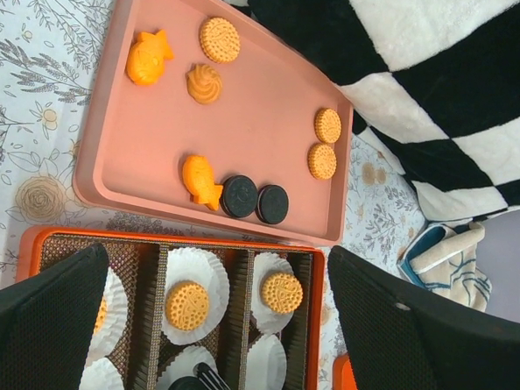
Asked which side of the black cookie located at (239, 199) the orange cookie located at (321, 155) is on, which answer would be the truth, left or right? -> Right.
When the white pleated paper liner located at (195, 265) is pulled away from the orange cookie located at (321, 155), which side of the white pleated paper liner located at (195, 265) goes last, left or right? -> Right.
